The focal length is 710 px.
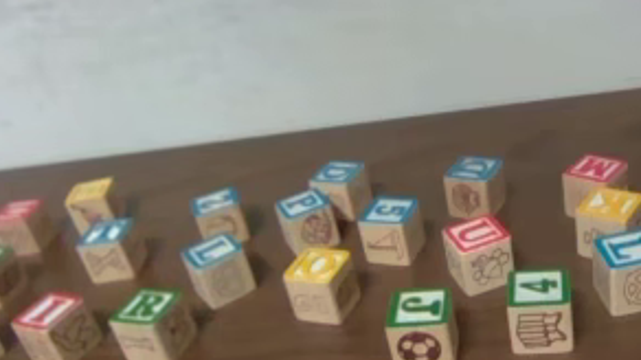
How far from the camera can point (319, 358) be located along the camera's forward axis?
1.226 ft

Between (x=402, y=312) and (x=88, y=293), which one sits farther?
(x=88, y=293)

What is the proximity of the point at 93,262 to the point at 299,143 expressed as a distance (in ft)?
0.69

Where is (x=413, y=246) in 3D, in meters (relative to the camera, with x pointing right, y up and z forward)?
(0.057, -0.041, 0.428)

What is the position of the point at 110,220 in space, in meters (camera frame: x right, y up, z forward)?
(-0.139, -0.028, 0.506)

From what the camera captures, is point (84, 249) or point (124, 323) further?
point (84, 249)

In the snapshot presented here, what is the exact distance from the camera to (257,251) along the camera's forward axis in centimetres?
48.6

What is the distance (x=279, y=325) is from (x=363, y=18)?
0.29 meters

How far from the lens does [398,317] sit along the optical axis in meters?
0.34

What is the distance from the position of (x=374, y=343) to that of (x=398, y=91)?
0.30m

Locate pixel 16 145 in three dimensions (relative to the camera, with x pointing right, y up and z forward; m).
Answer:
(-0.281, 0.030, 0.721)

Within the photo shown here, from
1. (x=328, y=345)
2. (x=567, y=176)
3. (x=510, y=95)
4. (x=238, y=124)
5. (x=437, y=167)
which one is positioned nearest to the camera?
(x=328, y=345)

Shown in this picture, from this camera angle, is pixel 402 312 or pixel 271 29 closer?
pixel 402 312

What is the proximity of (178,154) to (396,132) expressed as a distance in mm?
200

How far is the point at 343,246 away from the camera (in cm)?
46.4

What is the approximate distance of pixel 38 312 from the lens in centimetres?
42.6

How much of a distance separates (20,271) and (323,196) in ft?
0.70

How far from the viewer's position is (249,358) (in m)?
0.39

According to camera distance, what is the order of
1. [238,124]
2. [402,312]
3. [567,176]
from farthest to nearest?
1. [238,124]
2. [567,176]
3. [402,312]

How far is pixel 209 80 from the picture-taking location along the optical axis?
65.0 cm

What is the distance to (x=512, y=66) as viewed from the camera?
58.9 centimetres

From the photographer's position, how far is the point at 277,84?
63.8 centimetres

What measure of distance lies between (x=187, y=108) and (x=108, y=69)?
0.07 meters
